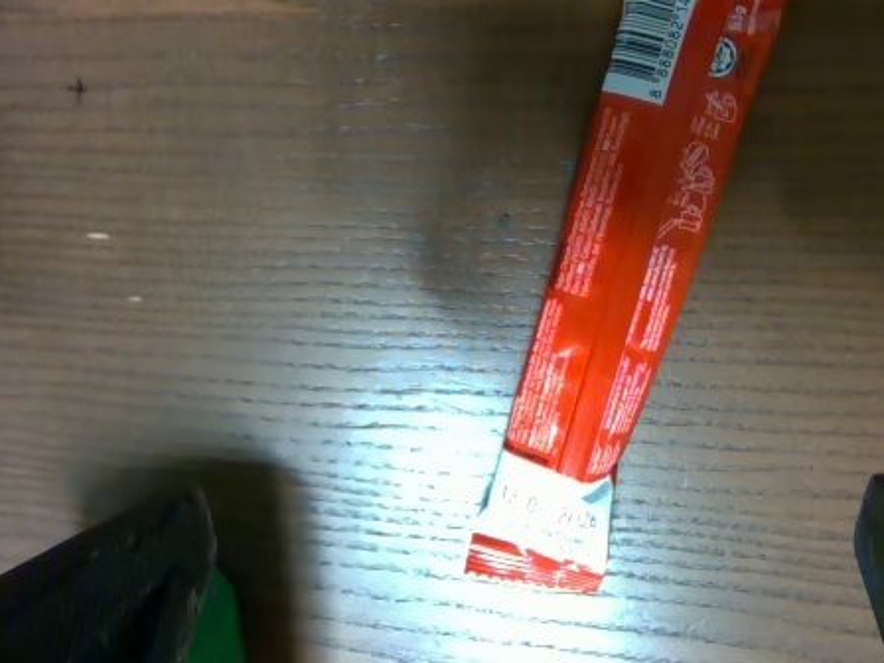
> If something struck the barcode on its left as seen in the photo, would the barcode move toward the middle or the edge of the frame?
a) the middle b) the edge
b
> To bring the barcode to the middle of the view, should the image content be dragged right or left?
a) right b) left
b
